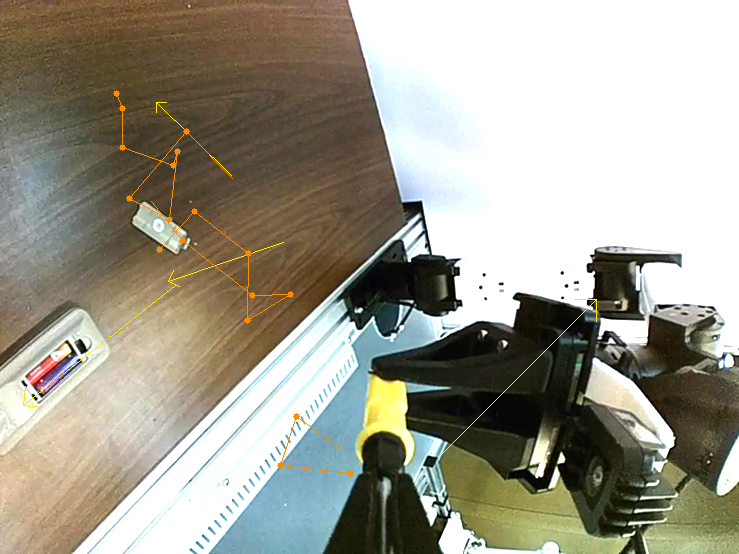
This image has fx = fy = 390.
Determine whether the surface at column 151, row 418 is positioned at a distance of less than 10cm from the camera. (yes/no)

no

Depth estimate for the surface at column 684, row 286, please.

32.9cm

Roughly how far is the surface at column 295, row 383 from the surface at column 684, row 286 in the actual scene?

47.3cm

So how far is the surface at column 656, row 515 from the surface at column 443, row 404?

12.4cm

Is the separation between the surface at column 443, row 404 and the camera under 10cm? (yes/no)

no

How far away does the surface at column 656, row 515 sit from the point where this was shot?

8.9cm

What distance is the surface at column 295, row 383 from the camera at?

47.6cm

